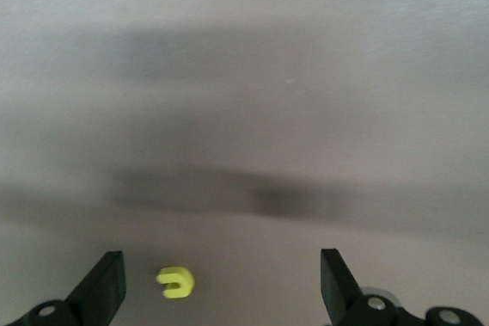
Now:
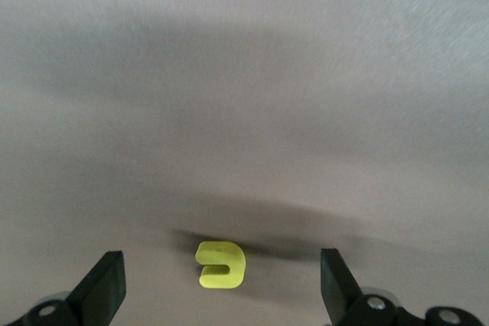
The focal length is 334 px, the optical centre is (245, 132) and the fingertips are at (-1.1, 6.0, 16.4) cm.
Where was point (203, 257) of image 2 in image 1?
[163, 278]
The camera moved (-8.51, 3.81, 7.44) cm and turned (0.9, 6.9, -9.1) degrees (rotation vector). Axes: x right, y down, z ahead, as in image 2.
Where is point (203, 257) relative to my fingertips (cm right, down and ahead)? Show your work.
In image 1: (163, 278)
Lens distortion: small
Without the rotation = (163, 278) rotated by (-0.9, -6.9, 9.1) degrees = (94, 272)
Disparity in x = 94 − 203 = -109 px
Pixels from centre = 94 − 245 = -151 px
Depth = (focal length × move right − pixels from centre × move ahead) ÷ disparity = (334 × (-8.51) − (-151) × 7.44) ÷ (-109) = (-2842.34 − (-1123.44)) ÷ (-109) = -1718.9 ÷ (-109) = 15.8 cm
Right of the camera = (x − centre x) × depth ÷ focal length = (203 − 245) × 15.8 ÷ 334 = -2.0 cm
Down from the camera = (y − centre y) × depth ÷ focal length = (257 − 132) × 15.8 ÷ 334 = 5.9 cm
From the fingertips = (right, down, depth) − fingertips = (-2.0, 5.9, 15.8) − (-1.1, 6.0, 16.4) = (-0.9, -0.1, -0.6) cm
Is that point where the fingertips would close? yes
